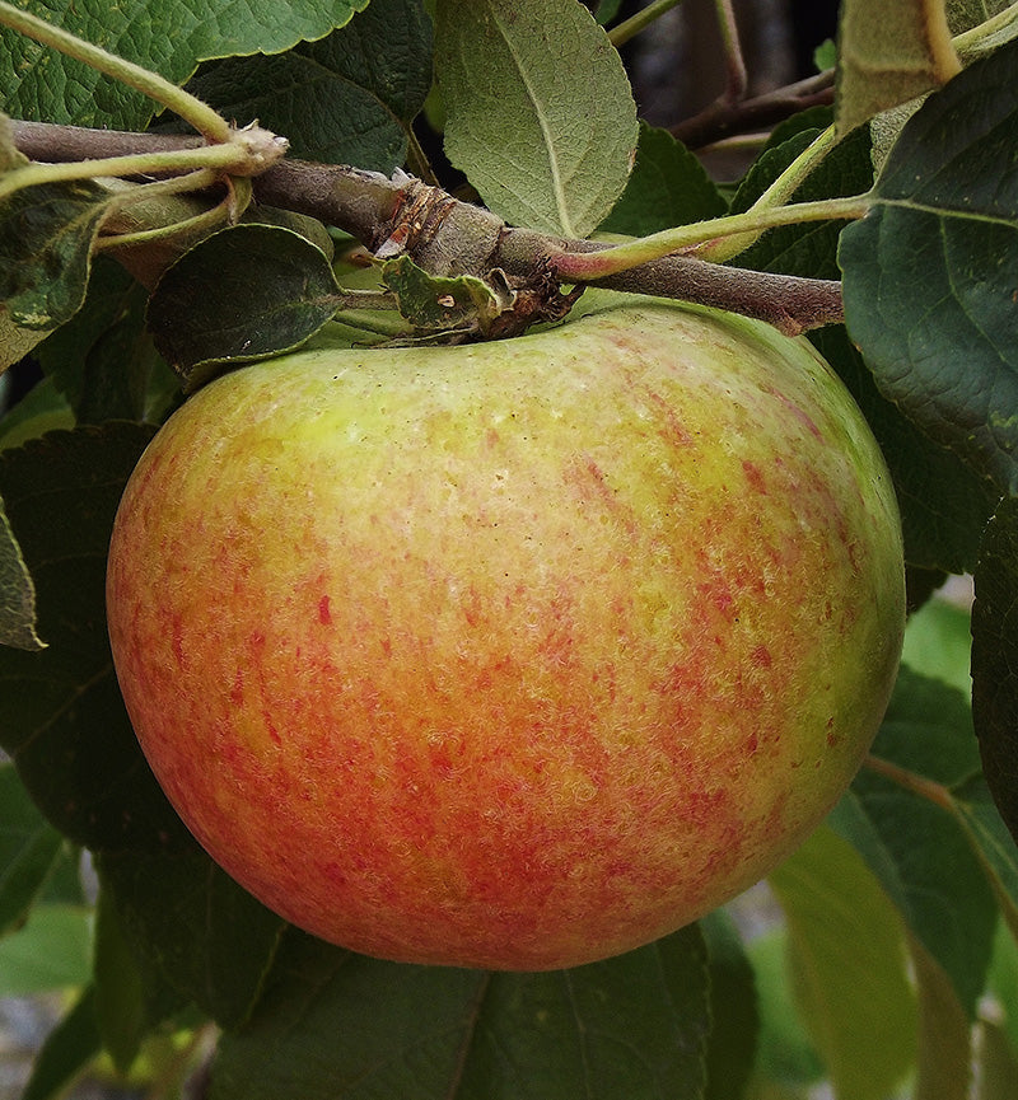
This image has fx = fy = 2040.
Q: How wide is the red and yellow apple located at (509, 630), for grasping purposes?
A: Around 7.2 cm across.
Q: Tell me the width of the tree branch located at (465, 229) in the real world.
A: Probably around 0.7 cm.
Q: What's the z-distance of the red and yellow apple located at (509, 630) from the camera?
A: Around 18.2 cm.
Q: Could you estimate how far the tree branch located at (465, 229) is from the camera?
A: Roughly 20.8 cm from the viewpoint.
